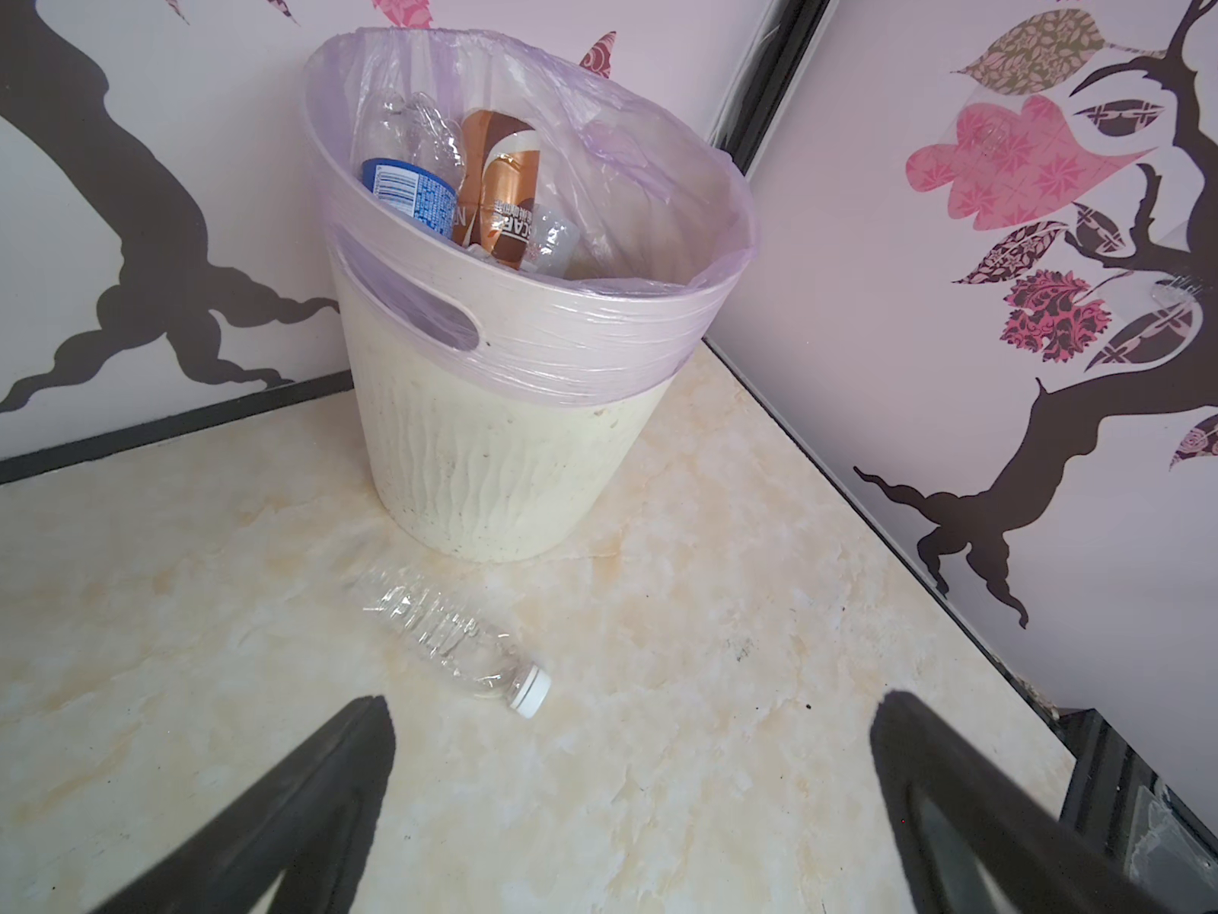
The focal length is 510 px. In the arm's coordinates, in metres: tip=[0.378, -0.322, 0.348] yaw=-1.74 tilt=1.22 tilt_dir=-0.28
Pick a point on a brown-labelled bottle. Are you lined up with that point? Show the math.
Brown-labelled bottle: pixel (499, 189)
Spot straight below the gripper: (467, 873)
Offset right in the image ≈ -0.067 m (measured parallel to the ground, though from here the point appears right of the landing spot)
Offset up in the image ≈ 0.346 m
Image right, in the arm's axes = (cos(yaw), sin(yaw)) = (cos(-1.74), sin(-1.74)) = (-0.168, -0.986)
Image up, in the arm's axes = (-sin(yaw), cos(yaw)) = (0.986, -0.168)
Move = offset right · image right + offset up · image up = -0.067 · (-0.168, -0.986) + 0.346 · (0.986, -0.168) = (0.352, 0.008) m
Goal = tip + move = (0.378, -0.322) + (0.352, 0.008) = (0.730, -0.314) m
Length of the move = √(0.352² + 0.008²) = 0.352 m
Lined up (within 0.02 m)? 0.352 ≥ 0.02, so no
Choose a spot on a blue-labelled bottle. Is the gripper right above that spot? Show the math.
Blue-labelled bottle: pixel (404, 189)
Spot straight below the gripper: (467, 873)
Offset right in the image ≈ -0.114 m
Offset up in the image ≈ 0.276 m
Image right, in the arm's axes = (cos(yaw), sin(yaw)) = (cos(-1.74), sin(-1.74)) = (-0.168, -0.986)
Image up, in the arm's axes = (-sin(yaw), cos(yaw)) = (0.986, -0.168)
Move = offset right · image right + offset up · image up = -0.114 · (-0.168, -0.986) + 0.276 · (0.986, -0.168) = (0.291, 0.066) m
Goal = tip + move = (0.378, -0.322) + (0.291, 0.066) = (0.669, -0.256) m
Length of the move = √(0.291² + 0.066²) = 0.298 m
Lined up (within 0.02 m)? 0.298 ≥ 0.02, so no
